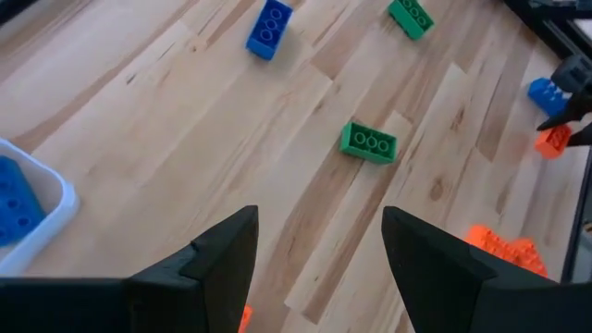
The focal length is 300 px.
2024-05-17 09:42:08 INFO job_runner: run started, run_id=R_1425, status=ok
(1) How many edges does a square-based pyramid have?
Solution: A square-based pyramid has eight edges.
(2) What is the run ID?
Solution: R_1425
(3) Calculate the distance from the blue block at (546, 92) to the surface at (576, 240). Answer in mm. Number only.
Solution: 245
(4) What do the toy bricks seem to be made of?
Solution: The toy bricks seem to be made of plastic.
(5) In this picture, how far from the camera is the surface at (576, 240)? Answer in mm. Number only.
Solution: 476
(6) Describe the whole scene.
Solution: A black gripper with its jaws apart is over a light wooden surface scattered with blue, green and orange studded bricks. A white container holding something blue is at the left edge. At the right, another dark gripper-like device is at an orange brick.
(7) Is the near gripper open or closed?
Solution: It is open.
